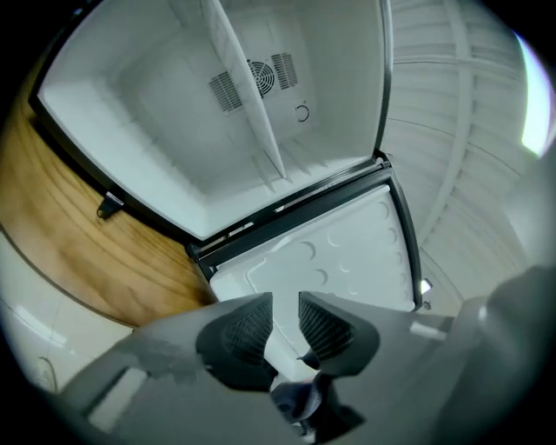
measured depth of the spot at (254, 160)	0.325 m
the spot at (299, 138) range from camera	0.324 m
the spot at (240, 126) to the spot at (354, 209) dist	0.337 m
